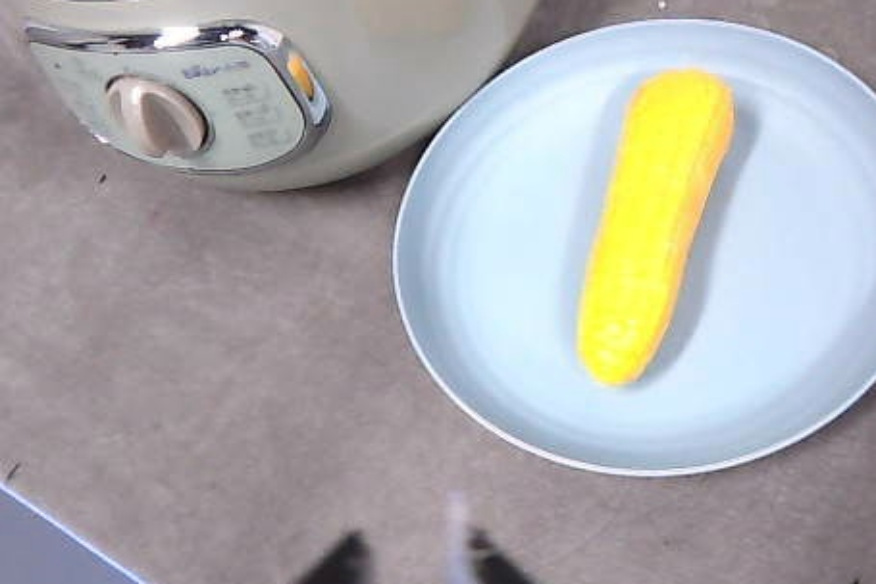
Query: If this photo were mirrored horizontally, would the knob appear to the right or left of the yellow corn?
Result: Right.
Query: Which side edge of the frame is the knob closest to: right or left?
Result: Left.
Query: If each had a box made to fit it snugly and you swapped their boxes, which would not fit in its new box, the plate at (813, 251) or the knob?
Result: The plate.
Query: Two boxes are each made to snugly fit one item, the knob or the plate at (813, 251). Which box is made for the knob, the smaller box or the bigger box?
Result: The smaller box.
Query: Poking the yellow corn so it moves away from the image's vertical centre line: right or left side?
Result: Left.
